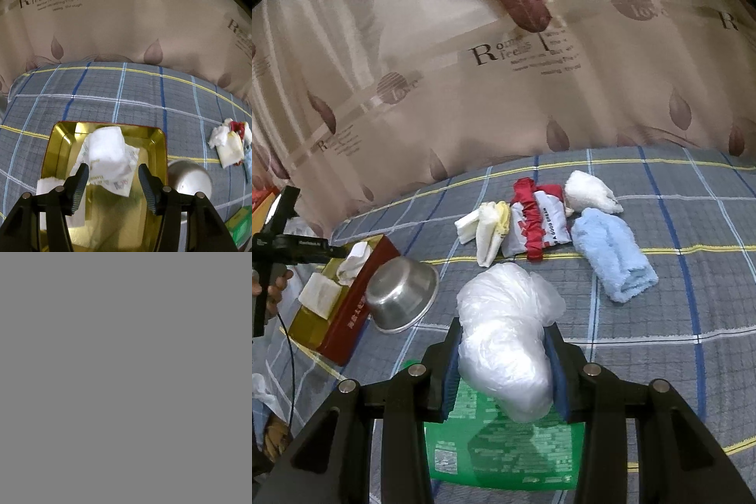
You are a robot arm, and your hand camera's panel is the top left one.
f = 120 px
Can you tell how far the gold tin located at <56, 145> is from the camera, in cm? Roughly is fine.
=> Roughly 17 centimeters from the viewpoint.
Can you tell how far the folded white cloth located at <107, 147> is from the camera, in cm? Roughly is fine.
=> Roughly 16 centimeters from the viewpoint.
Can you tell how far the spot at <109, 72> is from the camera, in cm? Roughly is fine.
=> Roughly 29 centimeters from the viewpoint.
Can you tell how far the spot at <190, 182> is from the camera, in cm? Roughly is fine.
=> Roughly 15 centimeters from the viewpoint.
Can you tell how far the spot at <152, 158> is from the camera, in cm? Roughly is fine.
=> Roughly 20 centimeters from the viewpoint.
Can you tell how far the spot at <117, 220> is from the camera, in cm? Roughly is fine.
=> Roughly 15 centimeters from the viewpoint.
